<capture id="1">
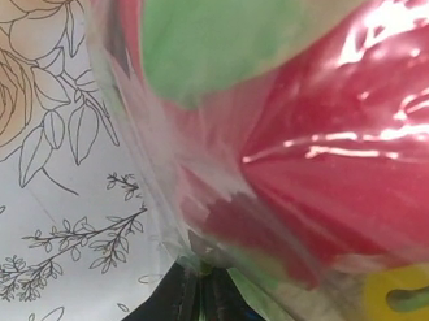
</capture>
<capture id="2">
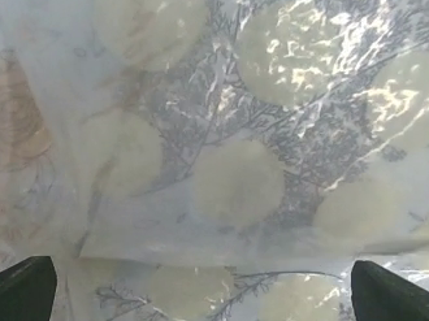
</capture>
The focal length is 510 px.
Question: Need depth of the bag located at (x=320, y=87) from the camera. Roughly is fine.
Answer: 154 mm

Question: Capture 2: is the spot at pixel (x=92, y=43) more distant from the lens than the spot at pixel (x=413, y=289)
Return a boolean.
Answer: true

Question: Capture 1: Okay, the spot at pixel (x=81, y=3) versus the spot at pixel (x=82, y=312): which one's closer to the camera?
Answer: the spot at pixel (x=81, y=3)

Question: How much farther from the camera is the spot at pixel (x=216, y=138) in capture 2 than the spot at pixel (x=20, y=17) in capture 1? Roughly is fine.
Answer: 28 mm

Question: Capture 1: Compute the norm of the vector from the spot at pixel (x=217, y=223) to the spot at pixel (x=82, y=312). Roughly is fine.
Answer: 57 mm

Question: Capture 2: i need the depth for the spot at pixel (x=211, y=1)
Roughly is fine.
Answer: 140 mm

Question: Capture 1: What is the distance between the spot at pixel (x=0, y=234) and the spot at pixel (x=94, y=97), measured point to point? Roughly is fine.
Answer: 52 mm

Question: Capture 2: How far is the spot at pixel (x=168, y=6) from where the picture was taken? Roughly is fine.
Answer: 139 mm

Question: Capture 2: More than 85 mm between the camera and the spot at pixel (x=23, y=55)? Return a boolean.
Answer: true

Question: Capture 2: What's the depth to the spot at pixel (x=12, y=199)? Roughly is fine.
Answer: 151 mm

